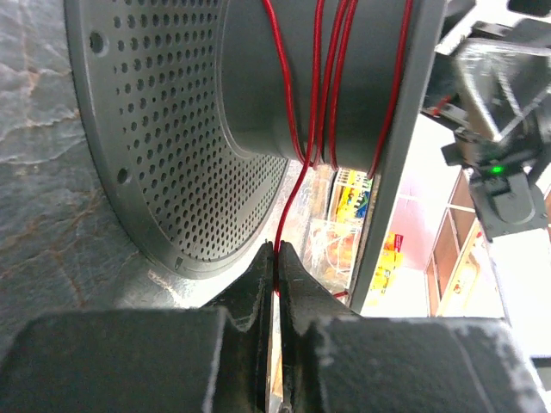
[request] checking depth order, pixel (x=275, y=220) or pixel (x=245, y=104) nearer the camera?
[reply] Pixel (x=245, y=104)
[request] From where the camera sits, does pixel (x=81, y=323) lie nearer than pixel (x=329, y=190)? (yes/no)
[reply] Yes
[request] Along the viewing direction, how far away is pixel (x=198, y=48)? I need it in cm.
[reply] 10.9 cm
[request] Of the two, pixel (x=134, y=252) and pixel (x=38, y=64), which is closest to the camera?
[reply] Pixel (x=38, y=64)
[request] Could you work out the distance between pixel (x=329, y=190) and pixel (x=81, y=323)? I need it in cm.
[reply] 54.7 cm
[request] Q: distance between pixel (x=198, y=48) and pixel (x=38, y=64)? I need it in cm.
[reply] 5.7 cm
